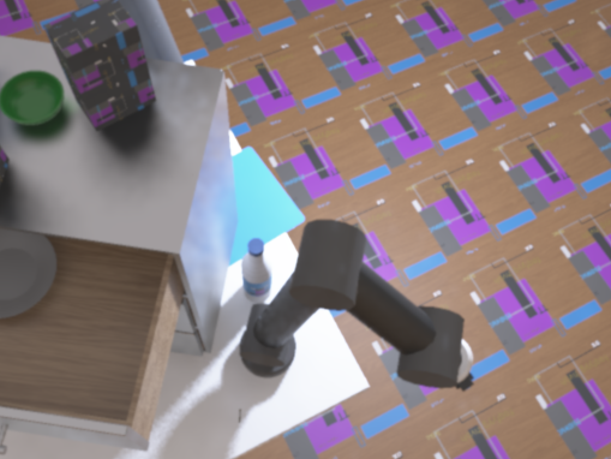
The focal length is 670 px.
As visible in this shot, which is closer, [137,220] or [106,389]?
[137,220]

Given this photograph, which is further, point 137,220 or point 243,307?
point 243,307

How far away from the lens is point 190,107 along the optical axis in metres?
0.95

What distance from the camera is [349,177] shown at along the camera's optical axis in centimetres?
245.9

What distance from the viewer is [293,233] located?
235.3 centimetres

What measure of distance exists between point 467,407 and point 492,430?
10.1cm

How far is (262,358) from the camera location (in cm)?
121.1

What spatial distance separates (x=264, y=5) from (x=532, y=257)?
4.857 ft

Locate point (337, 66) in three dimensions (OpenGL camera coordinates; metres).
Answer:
(0.130, 0.652, -2.664)

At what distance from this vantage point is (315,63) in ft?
8.75

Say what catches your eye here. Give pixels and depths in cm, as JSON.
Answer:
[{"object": "plate", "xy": [4, 273], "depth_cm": 100.3}, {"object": "box", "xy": [102, 60], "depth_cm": 81.9}, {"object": "bottle", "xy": [257, 272], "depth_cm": 123.6}, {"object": "bowl", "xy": [31, 97], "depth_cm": 93.6}]

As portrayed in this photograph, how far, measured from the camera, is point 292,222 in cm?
145.4

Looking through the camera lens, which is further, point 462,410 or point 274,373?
point 462,410

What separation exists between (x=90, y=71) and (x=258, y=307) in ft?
1.81

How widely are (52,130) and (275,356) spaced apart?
1.759 feet

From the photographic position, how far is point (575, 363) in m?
2.21

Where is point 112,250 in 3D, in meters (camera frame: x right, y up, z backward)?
(-0.297, -0.032, -1.031)

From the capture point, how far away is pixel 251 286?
50.82 inches
